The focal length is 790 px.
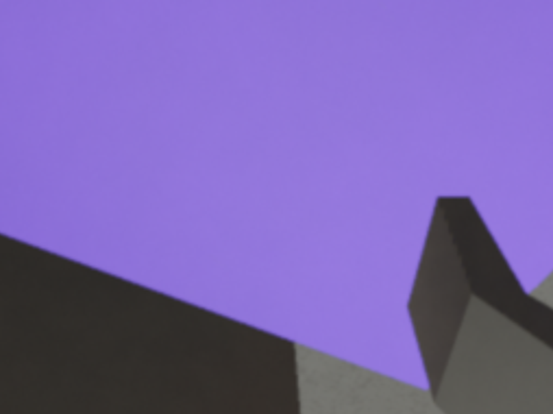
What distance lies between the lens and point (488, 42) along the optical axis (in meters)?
0.445

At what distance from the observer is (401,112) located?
47.0 cm

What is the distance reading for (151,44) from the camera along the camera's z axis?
434 millimetres

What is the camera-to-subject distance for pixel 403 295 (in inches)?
22.18

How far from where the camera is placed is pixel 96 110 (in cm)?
45.8

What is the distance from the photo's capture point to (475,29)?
0.440 metres

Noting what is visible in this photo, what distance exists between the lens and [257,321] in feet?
1.885

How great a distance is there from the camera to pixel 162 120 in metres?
0.465
